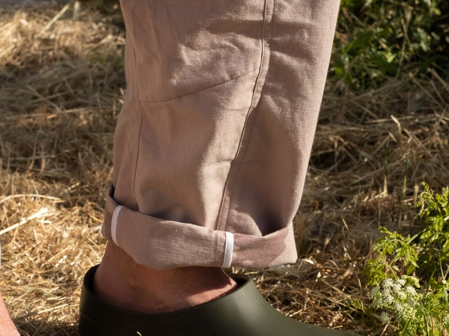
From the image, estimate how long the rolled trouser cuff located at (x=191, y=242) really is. 15.9 cm.
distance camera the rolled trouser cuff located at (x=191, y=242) 94.8 cm.
